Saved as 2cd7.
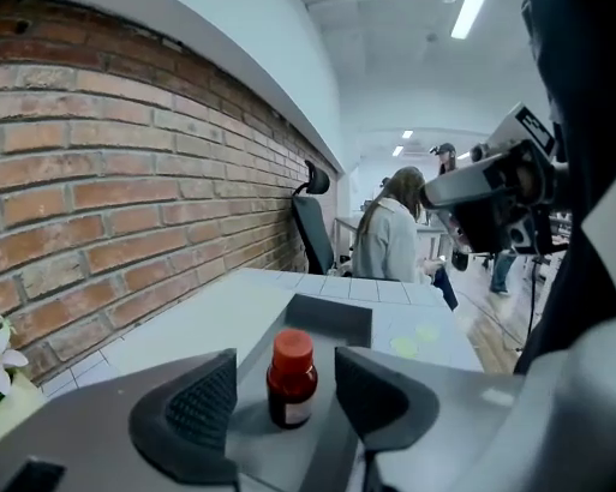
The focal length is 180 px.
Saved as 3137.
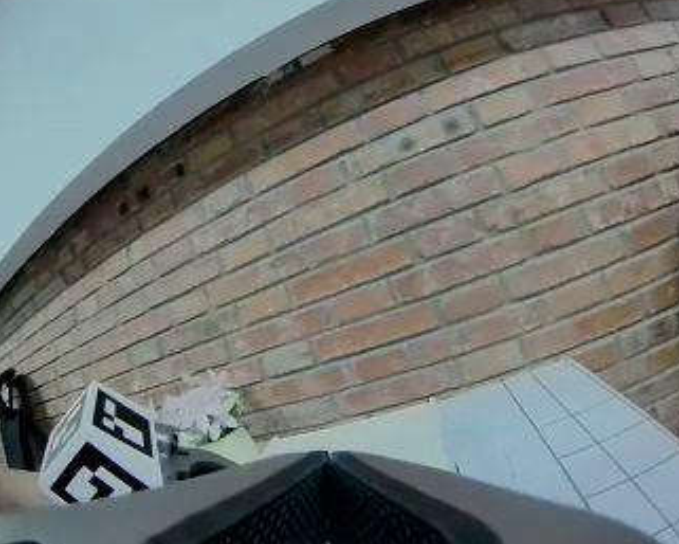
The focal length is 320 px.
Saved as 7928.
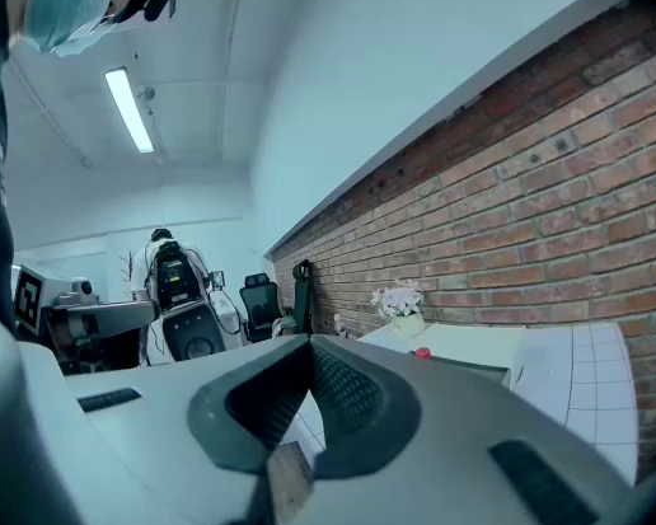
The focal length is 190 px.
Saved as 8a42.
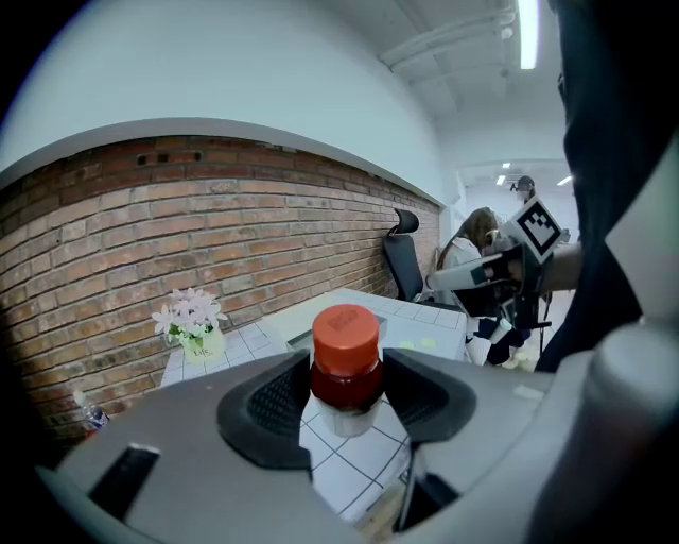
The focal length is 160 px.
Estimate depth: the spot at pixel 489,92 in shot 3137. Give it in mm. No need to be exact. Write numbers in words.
five hundred twelve millimetres
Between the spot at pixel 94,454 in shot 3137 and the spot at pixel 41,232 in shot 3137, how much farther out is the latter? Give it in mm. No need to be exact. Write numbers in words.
five hundred twenty millimetres
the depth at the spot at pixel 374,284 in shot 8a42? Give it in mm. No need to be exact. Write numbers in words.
one thousand one hundred thirty-one millimetres
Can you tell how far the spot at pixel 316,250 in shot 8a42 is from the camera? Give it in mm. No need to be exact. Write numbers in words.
seven hundred fifty-six millimetres
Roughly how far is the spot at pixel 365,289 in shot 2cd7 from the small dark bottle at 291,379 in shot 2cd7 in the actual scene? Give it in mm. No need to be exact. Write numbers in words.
three hundred sixty-four millimetres
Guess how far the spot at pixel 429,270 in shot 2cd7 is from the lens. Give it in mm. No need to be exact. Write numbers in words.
nine hundred fifty-three millimetres
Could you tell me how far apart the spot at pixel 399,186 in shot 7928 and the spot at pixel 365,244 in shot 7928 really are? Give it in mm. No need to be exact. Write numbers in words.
three hundred sixty-one millimetres
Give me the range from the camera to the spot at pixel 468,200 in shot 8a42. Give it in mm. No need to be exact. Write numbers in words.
three thousand seven hundred fifteen millimetres
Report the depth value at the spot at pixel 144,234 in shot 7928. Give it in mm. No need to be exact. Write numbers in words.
two thousand seventy-three millimetres
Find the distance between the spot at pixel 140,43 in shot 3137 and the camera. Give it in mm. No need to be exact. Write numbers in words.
five hundred nine millimetres
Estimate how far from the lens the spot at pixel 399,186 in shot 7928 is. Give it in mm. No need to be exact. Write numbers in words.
seven hundred fifty-one millimetres
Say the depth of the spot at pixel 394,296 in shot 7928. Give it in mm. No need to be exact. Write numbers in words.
six hundred seventy-nine millimetres
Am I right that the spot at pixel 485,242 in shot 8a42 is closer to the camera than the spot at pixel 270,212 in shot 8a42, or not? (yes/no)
no
